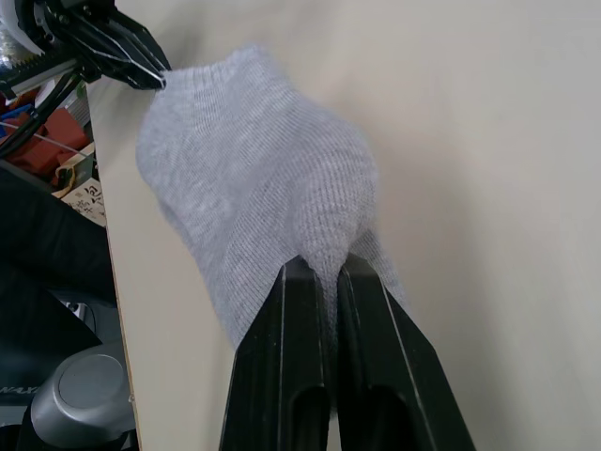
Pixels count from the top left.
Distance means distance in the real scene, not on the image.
How distant is point <269, 223> from point <238, 317>? No need to be exact.
approx 0.03 m
Tell me the distance between the camera and point <582, 348>. No need to be exact.
It's 0.11 m away.
Can you see whether point <238, 317> or point <553, 228> is farther from the camera?
Point <553, 228> is more distant.
